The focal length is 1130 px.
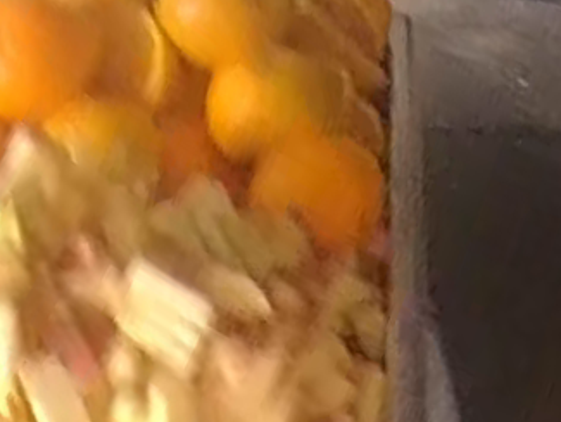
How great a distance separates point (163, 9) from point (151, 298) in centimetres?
24.0

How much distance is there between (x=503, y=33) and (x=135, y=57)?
214.4cm

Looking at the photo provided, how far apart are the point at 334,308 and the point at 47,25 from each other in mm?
228

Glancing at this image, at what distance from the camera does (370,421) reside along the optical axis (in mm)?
484

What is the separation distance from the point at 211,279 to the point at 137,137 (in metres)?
0.148

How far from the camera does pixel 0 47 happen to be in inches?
24.22

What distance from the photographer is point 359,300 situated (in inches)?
21.92

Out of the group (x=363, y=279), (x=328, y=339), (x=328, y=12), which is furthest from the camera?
(x=328, y=12)

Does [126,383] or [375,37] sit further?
[375,37]

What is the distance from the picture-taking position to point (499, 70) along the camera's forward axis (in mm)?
2117

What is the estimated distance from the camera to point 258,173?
2.015 ft

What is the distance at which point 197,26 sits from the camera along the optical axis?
2.108 feet

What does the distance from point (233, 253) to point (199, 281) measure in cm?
5.1

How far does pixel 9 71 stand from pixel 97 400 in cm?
23.8

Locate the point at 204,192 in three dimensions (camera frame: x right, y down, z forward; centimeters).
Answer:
(-3.5, -0.9, 54.1)

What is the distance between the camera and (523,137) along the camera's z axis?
2126 mm

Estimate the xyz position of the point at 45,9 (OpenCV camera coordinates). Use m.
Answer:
(-0.126, -0.109, 0.635)

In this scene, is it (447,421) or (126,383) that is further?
(447,421)

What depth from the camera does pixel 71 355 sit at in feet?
1.453

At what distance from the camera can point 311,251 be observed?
566 mm

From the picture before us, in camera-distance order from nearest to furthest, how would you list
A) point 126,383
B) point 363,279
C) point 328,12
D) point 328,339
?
point 126,383, point 328,339, point 363,279, point 328,12

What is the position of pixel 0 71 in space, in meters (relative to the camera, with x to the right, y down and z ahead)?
(-0.146, -0.073, 0.618)

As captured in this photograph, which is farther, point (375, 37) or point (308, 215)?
point (375, 37)
